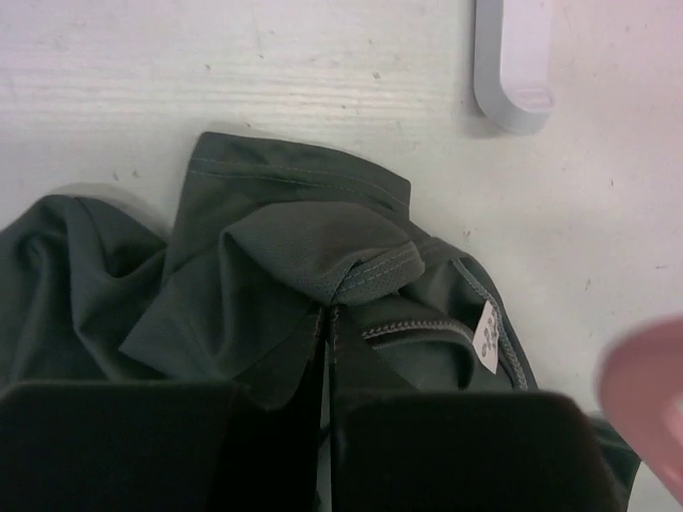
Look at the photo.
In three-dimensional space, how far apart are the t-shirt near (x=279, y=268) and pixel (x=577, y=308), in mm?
217 millimeters.
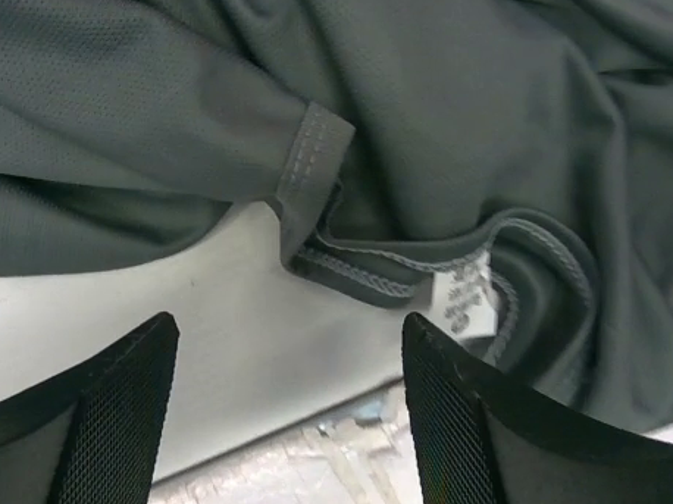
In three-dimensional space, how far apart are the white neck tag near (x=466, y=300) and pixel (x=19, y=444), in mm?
150 millimeters.
